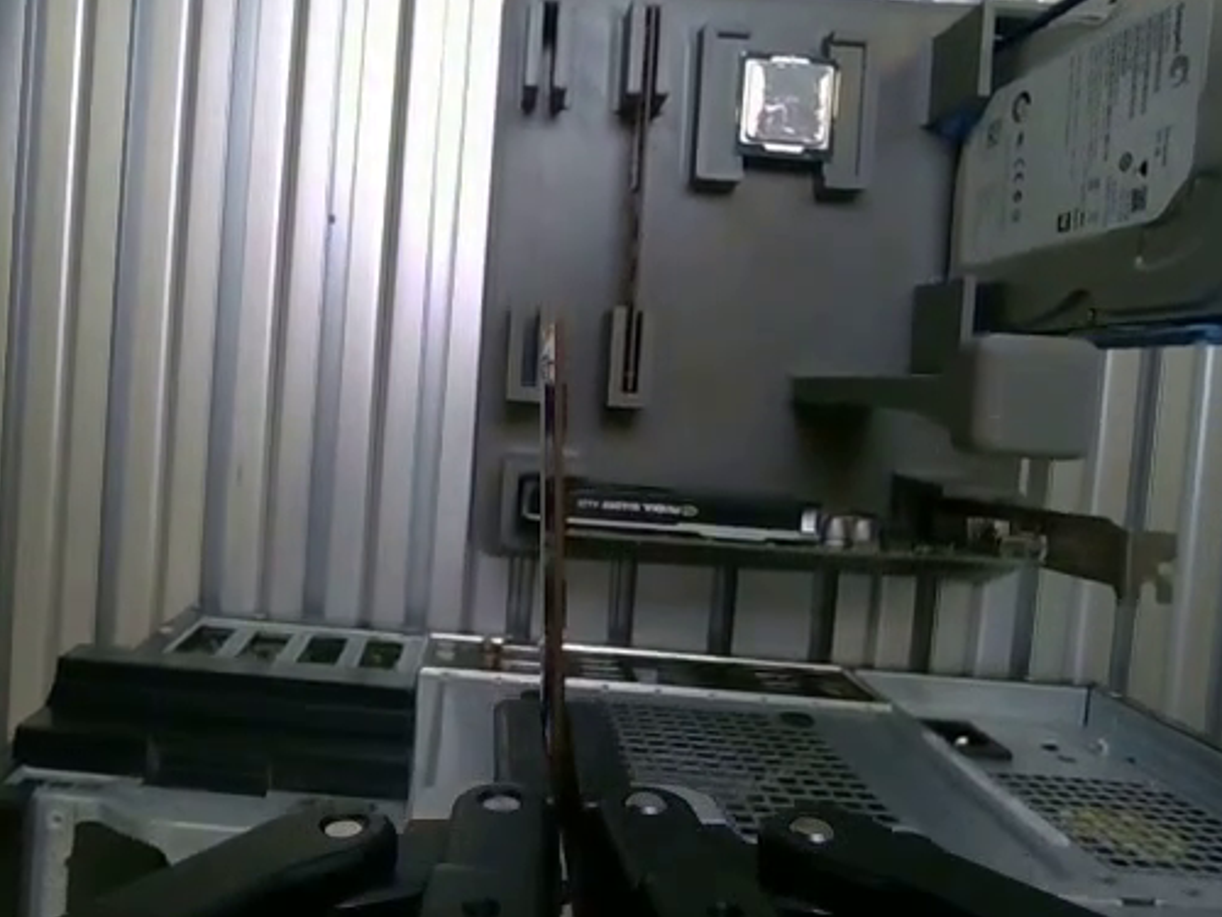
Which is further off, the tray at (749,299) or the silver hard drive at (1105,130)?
tray
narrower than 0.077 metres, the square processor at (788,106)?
Yes
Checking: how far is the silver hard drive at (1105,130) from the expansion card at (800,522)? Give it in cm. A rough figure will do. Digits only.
14
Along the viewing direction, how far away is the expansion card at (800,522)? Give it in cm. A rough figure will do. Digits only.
29
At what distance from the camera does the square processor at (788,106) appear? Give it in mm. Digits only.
344
